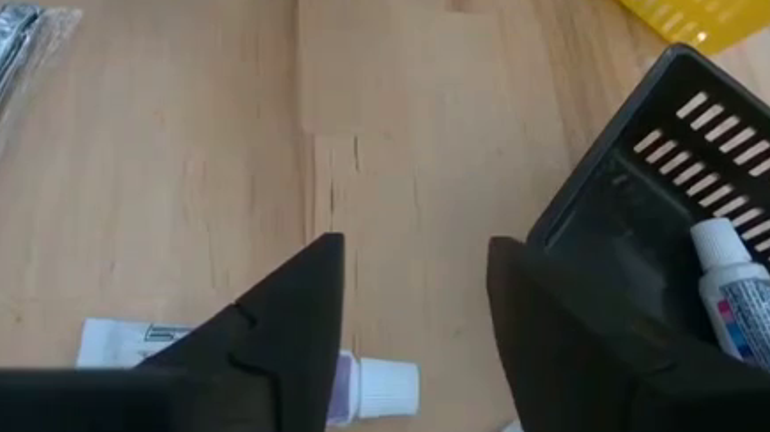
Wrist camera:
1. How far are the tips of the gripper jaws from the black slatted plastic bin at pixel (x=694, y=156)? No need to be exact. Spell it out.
Seventeen centimetres
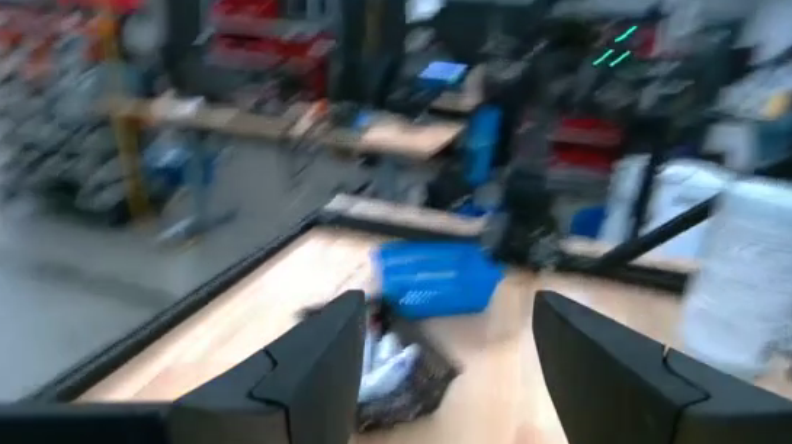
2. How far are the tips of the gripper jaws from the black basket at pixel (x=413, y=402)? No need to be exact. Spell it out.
Thirty-three centimetres
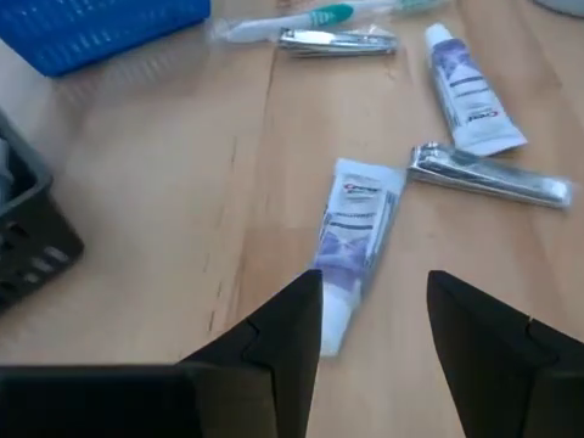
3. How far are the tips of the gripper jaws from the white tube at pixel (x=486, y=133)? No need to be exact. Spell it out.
Fourteen centimetres
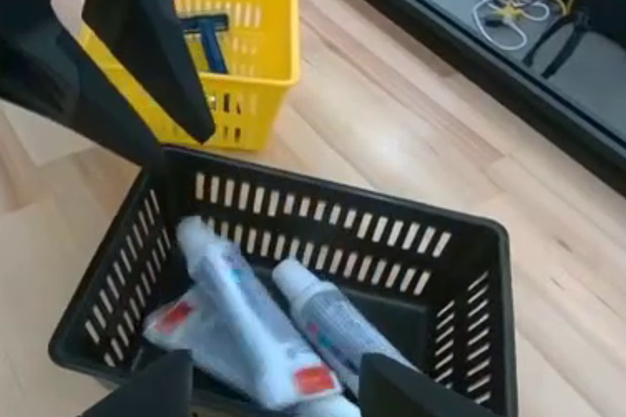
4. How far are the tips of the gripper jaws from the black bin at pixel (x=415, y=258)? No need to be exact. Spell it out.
Fifteen centimetres
